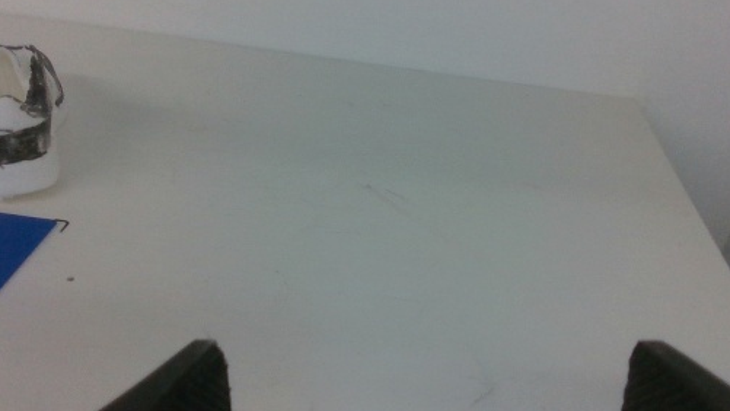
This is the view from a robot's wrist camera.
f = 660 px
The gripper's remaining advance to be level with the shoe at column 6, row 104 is 0.259 m.
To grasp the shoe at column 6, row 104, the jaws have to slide left.
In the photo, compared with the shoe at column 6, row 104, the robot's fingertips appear lower.
